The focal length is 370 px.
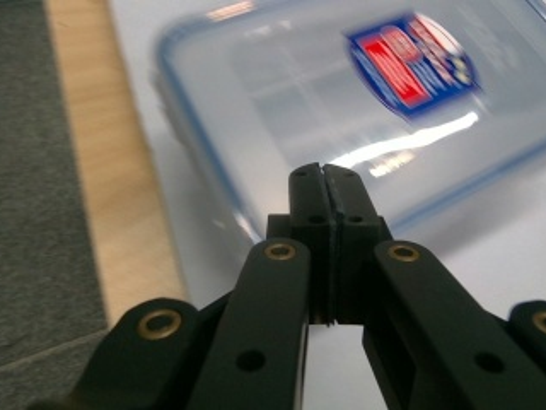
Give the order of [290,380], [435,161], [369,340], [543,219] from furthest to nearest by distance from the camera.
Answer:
[543,219], [435,161], [369,340], [290,380]

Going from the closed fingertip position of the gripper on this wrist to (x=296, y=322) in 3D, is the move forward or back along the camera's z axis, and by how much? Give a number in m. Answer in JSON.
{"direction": "back", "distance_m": 0.047}

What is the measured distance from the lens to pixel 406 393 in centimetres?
6.6

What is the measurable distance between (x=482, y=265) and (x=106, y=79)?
0.814 ft

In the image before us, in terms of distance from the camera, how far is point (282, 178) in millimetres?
172

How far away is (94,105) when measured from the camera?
0.227m

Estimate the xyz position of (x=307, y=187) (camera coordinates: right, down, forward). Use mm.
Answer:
(10, -5, 102)

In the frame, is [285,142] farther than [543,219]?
No

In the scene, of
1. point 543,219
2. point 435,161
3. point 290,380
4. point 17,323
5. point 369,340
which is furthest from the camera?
point 17,323

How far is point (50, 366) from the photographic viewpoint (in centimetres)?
81.4

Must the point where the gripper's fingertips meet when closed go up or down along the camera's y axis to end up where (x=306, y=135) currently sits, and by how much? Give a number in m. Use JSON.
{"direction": "up", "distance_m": 0.029}

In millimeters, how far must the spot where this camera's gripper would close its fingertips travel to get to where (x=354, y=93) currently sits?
100

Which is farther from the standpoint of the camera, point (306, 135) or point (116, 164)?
point (116, 164)

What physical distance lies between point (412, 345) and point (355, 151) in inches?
5.08

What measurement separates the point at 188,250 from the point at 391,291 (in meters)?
0.142

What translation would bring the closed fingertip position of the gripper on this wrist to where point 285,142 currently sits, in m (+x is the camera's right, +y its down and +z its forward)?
(-0.005, -0.025, 0.070)

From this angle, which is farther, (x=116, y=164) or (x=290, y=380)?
(x=116, y=164)

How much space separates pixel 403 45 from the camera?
19.6 centimetres

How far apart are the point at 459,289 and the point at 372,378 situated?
0.130 meters

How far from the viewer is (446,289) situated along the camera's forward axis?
2.56 inches

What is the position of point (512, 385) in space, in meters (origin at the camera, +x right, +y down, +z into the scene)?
(0.031, 0.024, 0.046)

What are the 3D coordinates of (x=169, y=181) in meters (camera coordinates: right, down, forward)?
(-0.056, -0.013, 0.205)

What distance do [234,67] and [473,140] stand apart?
0.126m

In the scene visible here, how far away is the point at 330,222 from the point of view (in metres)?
0.085

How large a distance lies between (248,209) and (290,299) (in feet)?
0.332

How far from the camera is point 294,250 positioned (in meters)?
0.079

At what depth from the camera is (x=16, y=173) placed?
3.174 feet
